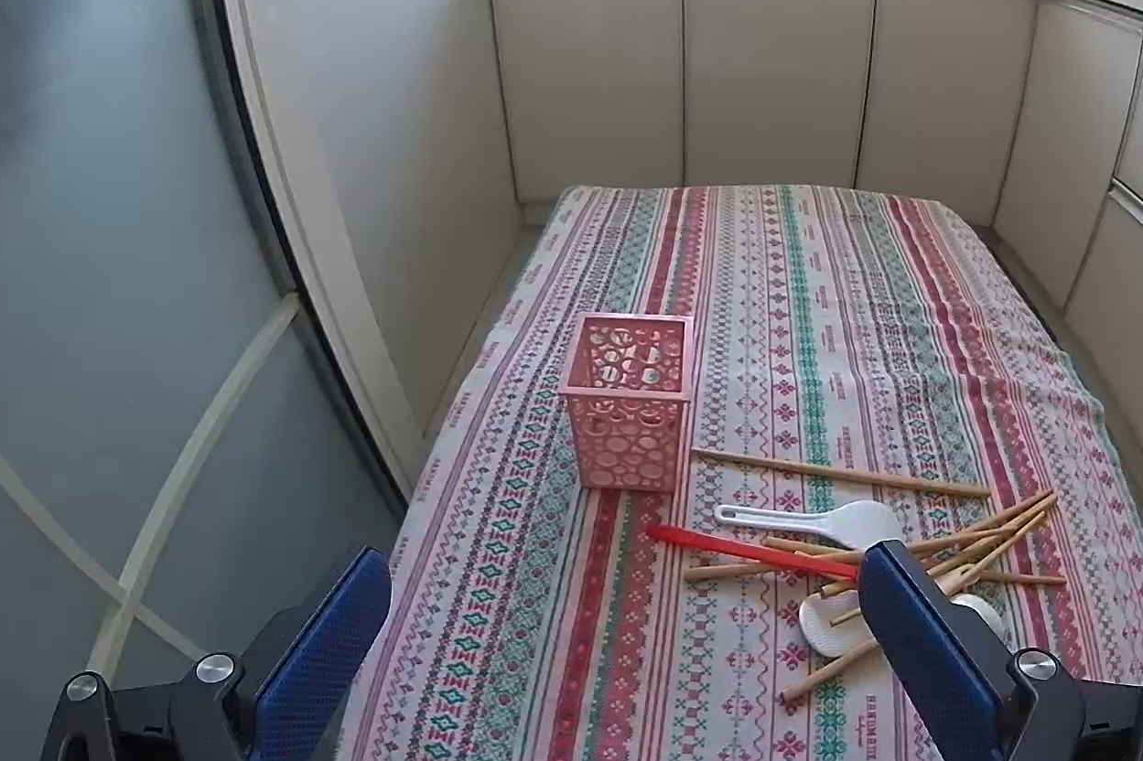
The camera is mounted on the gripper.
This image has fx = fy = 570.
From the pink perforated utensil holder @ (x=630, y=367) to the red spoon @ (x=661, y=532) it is 11.8 cm.
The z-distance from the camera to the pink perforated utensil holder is 40.3 cm.
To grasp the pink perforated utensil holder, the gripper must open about 7.2 cm.
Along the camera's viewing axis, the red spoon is 36.8 cm out.
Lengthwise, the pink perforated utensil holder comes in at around 12.0 cm.
